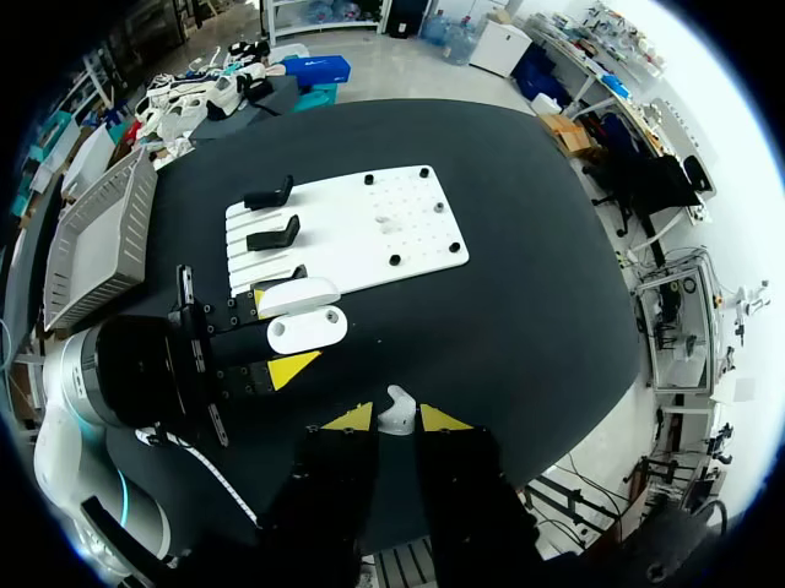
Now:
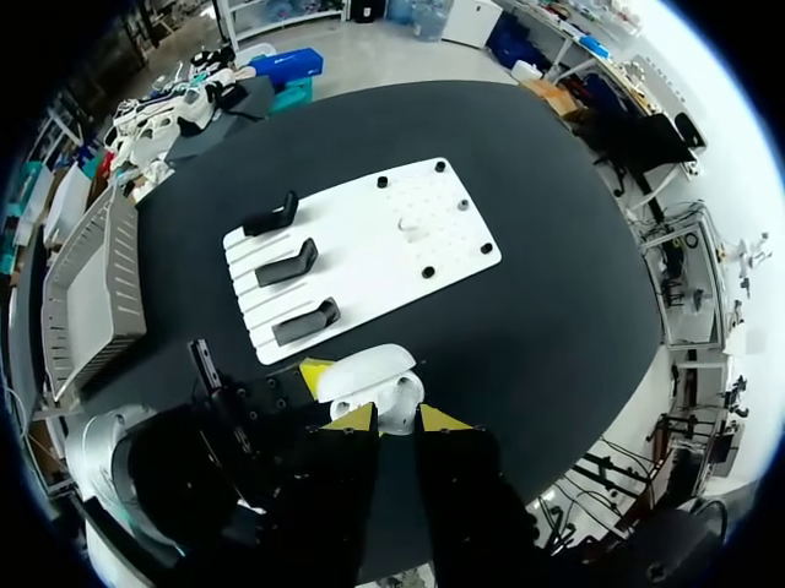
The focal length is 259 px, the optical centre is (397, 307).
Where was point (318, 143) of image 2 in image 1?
[322, 141]
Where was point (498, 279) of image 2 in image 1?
[464, 278]
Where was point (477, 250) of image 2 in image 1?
[446, 248]
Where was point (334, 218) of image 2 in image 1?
[322, 204]
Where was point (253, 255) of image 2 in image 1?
[248, 226]
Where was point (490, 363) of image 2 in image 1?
[444, 354]
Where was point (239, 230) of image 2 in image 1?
[241, 204]
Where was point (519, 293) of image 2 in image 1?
[483, 294]
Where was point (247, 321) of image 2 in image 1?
[231, 280]
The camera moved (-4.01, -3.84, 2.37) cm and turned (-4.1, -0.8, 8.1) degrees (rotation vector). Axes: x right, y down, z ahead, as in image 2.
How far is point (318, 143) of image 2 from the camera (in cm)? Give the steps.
Same point in image 1: (322, 141)
Lens distortion: too large to triangulate
Estimated depth ~ 28.7 cm
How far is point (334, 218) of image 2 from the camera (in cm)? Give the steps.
Same point in image 1: (322, 204)
Lens distortion: too large to triangulate
Estimated depth ~ 26.9 cm
